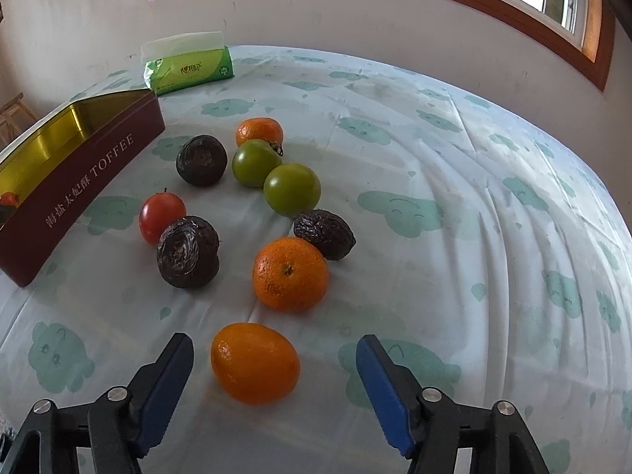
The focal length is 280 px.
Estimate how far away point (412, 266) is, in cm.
16.2
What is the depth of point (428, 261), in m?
0.164
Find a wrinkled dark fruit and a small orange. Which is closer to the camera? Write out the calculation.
Wrinkled dark fruit: at (324, 240), depth ~ 14.5 cm
Small orange: at (259, 132), depth ~ 20.6 cm
Comparison: 14.5 < 20.6
Answer: wrinkled dark fruit
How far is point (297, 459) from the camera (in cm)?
10.4
